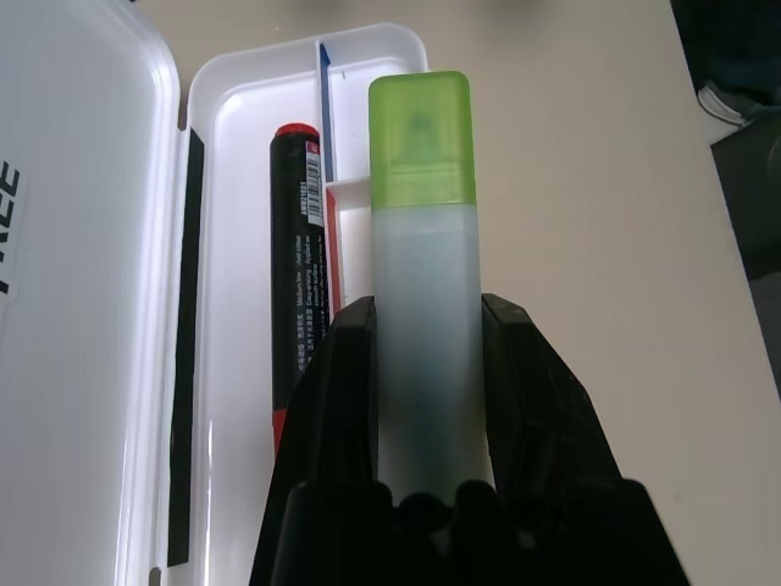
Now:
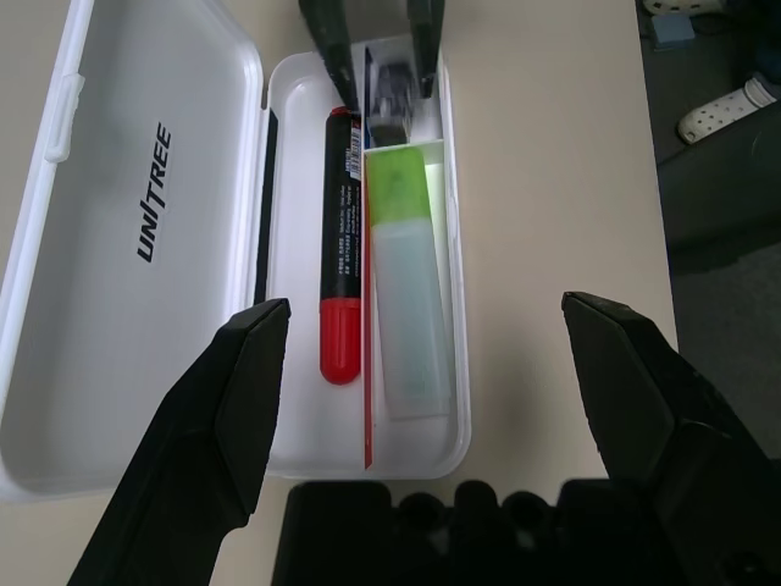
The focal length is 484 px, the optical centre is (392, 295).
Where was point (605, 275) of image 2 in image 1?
[672, 352]
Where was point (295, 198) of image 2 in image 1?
[232, 252]
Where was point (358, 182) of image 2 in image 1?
[320, 229]
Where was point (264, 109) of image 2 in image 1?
[182, 129]
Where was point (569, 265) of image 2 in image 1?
[620, 339]
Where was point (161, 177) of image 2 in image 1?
[3, 244]
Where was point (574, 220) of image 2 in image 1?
[619, 274]
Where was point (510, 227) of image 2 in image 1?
[534, 286]
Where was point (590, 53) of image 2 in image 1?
[612, 52]
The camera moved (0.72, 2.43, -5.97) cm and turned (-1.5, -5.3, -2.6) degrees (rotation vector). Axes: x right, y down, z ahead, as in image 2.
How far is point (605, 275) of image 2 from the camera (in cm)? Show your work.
Match in image 1: (672, 352)
Lens distortion: small
Without the rotation = (672, 352) rotated by (1.5, 5.3, 2.6) degrees = (731, 357)
Disparity in x = 731 - 605 = 126 px
Pixels from centre = 731 - 392 = 339 px
Depth = (focal length * move right - pixels from centre * move ahead) / disparity = (484 * 0.72 - 339 * (-5.97)) / 126 = (348.48 - (-2023.83)) / 126 = 2372.31 / 126 = 18.8 cm
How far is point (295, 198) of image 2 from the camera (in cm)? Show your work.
Match in image 1: (232, 252)
Lens distortion: small
Without the rotation = (232, 252) rotated by (1.5, 5.3, 2.6) degrees = (282, 234)
Disparity in y = 234 - 198 = 36 px
Pixels from centre = 234 - 295 = -61 px
Depth = (focal length * move down - pixels from centre * move ahead) / disparity = (484 * 2.43 - (-61) * (-5.97)) / 36 = (1176.12 - 364.17) / 36 = 811.95 / 36 = 22.6 cm
